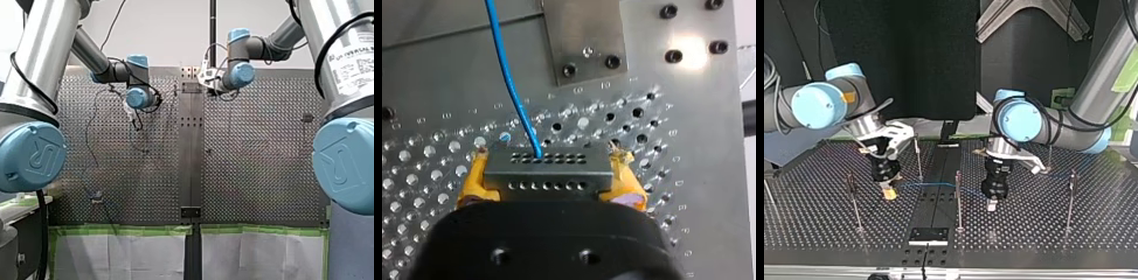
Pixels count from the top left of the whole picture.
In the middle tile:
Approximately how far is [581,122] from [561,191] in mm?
154

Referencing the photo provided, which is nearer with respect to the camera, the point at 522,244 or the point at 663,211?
the point at 522,244

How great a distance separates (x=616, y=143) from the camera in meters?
0.283

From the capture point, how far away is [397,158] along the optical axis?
0.885ft

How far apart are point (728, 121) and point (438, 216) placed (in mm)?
242

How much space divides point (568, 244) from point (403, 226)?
250mm

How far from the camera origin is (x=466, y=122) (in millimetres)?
265

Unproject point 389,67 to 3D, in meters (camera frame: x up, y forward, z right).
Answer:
(0.054, 0.256, -0.133)

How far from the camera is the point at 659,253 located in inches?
3.06

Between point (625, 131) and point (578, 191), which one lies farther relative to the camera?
point (625, 131)

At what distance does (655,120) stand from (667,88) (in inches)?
1.05

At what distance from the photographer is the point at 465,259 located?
0.235 ft

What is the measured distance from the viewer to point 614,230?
0.082 meters

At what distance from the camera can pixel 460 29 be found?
251 mm

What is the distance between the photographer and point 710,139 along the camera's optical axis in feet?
0.936

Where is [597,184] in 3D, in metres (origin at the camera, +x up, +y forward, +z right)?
(-0.015, 0.119, 0.010)

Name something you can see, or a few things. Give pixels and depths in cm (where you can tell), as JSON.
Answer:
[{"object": "connector", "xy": [548, 175], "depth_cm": 11.7}, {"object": "blue cable", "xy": [509, 75]}, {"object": "desk", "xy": [388, 192], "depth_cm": 27.5}]
